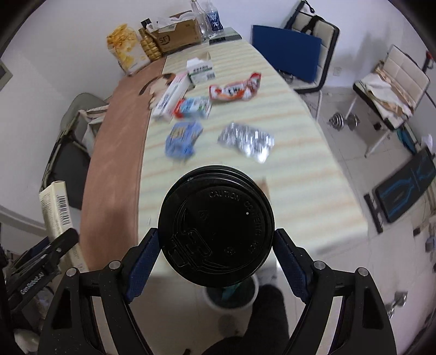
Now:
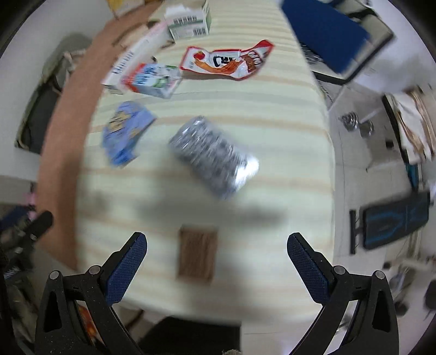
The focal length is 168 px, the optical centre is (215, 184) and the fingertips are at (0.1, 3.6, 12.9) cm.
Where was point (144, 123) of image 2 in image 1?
[197, 131]
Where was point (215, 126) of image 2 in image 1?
[243, 124]
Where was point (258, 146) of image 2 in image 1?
[271, 129]
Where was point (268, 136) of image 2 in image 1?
[274, 123]
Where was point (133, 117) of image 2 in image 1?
[191, 127]
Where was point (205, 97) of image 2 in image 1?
[230, 113]
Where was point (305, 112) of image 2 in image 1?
[290, 107]
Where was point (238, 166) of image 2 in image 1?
[264, 140]
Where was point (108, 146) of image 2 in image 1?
[174, 147]
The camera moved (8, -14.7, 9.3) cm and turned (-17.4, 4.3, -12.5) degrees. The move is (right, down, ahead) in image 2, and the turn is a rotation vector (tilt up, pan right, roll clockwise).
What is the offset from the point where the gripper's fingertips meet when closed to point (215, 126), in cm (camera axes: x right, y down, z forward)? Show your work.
Same point in image 1: (243, 124)
Lens distortion: small
Corrected for the turn = (243, 124) rotated by (17.4, -4.3, 12.5) degrees = (254, 67)
Shift in y = 67 - 126 = -59 px
Pixels from centre = 67 - 184 = -117 px
Depth = (focal length * move down - pixels from centre * move ahead) / shift = (168 * (-14.7) - (-117) * 9.3) / (-59) = (-2469.6 - (-1088.1)) / (-59) = -1381.5 / (-59) = 23.4 cm
Right of the camera ~ 0.0 cm
Down from the camera ~ -8.5 cm
From the fingertips = (right, down, depth) - fingertips = (0.0, -8.5, 23.4) - (0.1, 3.6, 12.9) = (-0.1, -12.1, 10.5) cm
Is that point where the fingertips would close? no
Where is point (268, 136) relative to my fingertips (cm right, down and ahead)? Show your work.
Same point in image 1: (274, 123)
Lens distortion: too large to triangulate
Estimated depth ~ 22.2 cm
Right of the camera ~ 7.5 cm
Down from the camera ~ -6.9 cm
From the fingertips = (right, down, depth) - fingertips = (7.5, -6.9, 22.2) - (0.1, 3.6, 12.9) = (7.4, -10.5, 9.3) cm
Is that point where the fingertips would close? no
